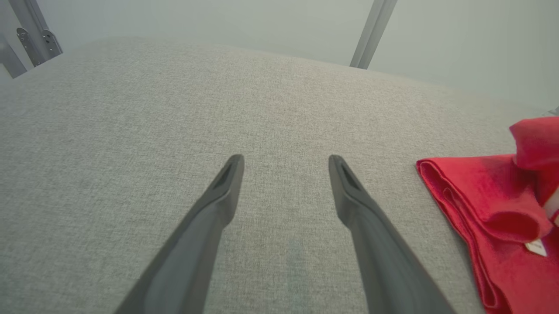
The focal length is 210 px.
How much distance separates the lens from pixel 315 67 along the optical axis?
0.343 meters

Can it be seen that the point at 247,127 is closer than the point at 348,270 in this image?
No

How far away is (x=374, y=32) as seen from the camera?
26.17 inches

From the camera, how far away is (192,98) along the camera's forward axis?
0.747 feet

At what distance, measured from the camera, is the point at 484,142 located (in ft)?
0.841

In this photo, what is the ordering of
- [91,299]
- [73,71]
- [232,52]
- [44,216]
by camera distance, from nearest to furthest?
[91,299] < [44,216] < [73,71] < [232,52]

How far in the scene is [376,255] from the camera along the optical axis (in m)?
0.065

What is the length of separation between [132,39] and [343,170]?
1.283 feet

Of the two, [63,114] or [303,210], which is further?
[63,114]

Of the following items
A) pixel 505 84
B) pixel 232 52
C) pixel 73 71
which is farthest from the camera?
pixel 505 84

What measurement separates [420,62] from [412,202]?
2.554ft

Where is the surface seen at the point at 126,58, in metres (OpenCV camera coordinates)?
(-0.204, -0.124, 0.276)

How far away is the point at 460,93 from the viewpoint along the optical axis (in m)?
0.367

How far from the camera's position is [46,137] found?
0.545 ft

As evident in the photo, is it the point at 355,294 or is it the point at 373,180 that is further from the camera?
the point at 373,180

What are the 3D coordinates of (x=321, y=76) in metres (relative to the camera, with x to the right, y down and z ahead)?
(0.062, -0.112, 0.319)

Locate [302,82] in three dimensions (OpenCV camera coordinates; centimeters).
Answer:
(3.2, -9.4, 29.2)

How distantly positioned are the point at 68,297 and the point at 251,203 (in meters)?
0.111

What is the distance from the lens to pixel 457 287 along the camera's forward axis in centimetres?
13.7

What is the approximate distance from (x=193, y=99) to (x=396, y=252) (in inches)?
8.84

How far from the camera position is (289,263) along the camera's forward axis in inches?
5.23

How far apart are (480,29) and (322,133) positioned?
0.849 meters

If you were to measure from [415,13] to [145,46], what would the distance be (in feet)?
2.392
